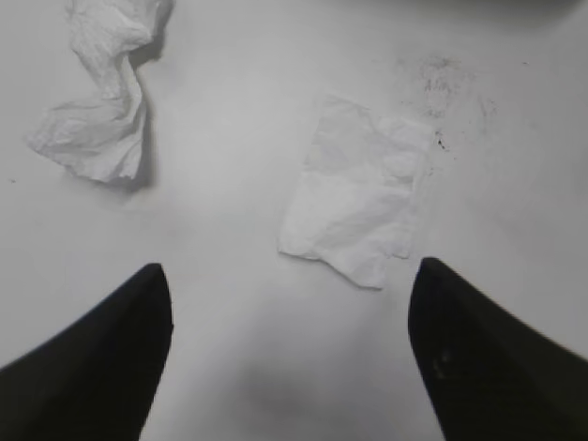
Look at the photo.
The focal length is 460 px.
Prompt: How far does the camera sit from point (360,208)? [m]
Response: 0.241 metres

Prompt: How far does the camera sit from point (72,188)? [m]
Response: 0.241 metres

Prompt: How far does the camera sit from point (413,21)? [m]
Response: 0.247 metres

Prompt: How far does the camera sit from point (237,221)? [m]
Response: 0.241 metres

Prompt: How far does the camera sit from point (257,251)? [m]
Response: 0.240 metres

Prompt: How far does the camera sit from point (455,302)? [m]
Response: 0.096 metres

